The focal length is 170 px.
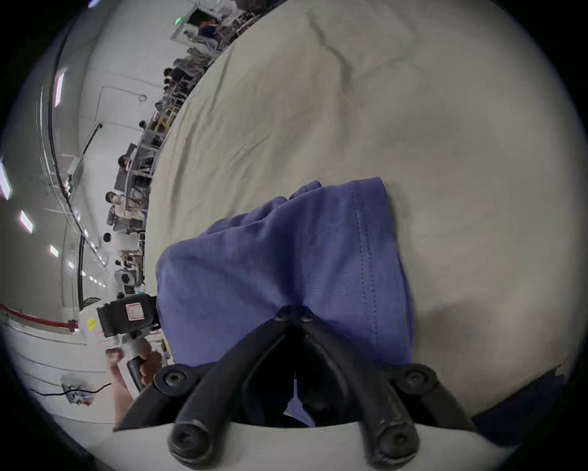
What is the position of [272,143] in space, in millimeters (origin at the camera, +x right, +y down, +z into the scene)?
(-21, -86, 149)

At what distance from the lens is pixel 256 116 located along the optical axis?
174 mm

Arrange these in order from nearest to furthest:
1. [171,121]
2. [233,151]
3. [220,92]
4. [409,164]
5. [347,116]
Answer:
[409,164], [347,116], [233,151], [220,92], [171,121]

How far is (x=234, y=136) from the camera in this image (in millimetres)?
198

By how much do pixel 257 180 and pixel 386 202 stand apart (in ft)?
0.385

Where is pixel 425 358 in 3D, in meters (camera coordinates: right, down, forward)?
(0.075, 0.070, 0.063)

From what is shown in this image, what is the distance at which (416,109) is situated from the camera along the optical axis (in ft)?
0.240

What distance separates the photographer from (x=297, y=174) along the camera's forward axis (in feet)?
0.416

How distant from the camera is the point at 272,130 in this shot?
0.151 m

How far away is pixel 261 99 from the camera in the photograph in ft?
0.574

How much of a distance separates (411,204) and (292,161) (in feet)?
0.312

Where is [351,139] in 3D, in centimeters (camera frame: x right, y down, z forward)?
(3.9, -6.4, 10.2)

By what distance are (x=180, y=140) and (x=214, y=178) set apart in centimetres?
42.6

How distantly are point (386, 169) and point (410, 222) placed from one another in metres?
0.039

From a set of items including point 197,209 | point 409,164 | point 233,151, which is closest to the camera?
point 409,164

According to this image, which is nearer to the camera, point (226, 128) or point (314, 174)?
point (314, 174)

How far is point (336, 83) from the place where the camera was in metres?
0.110

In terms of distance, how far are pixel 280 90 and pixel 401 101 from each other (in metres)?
0.138

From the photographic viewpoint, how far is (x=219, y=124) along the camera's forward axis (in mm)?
242

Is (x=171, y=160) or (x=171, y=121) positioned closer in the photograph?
(x=171, y=160)

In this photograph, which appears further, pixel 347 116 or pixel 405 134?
pixel 347 116

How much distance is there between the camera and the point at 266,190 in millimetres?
146
